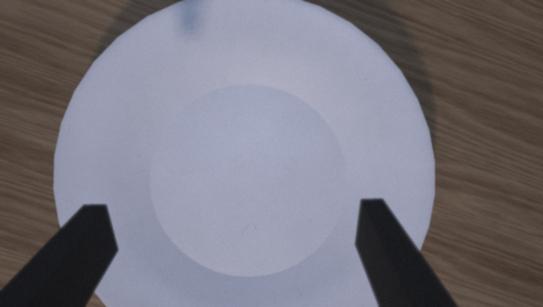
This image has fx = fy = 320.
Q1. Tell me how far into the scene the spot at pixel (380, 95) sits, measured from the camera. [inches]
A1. 6.6

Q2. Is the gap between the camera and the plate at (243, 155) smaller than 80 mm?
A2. No

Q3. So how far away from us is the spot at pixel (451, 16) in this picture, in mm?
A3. 179

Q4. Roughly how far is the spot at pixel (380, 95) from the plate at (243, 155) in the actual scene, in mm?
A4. 80

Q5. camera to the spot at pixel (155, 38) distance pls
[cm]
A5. 15.8

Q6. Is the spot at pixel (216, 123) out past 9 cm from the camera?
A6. Yes

